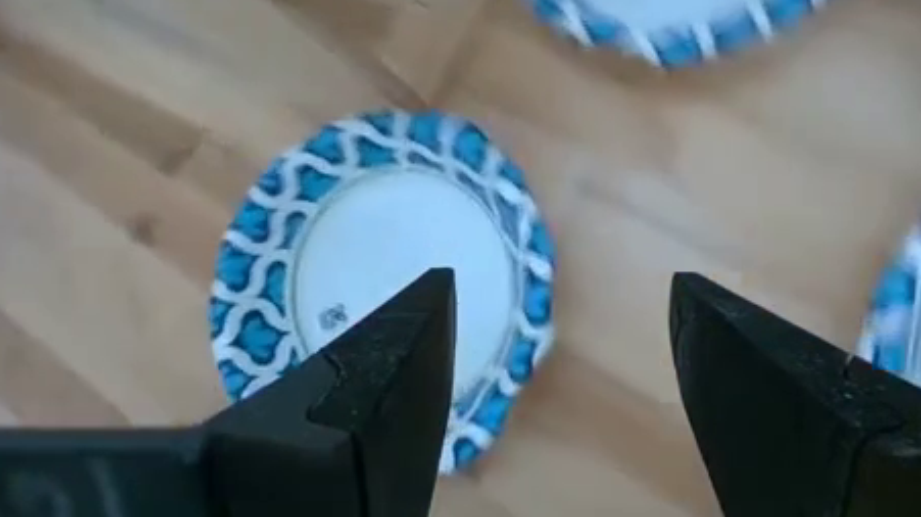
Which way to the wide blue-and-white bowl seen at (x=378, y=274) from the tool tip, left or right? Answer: left
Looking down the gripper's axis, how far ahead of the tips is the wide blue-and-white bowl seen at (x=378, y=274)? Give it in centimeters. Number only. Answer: 23.6
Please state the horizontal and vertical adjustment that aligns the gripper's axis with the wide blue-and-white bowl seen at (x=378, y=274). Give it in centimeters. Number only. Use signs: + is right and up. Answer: [-8.2, -12.2]
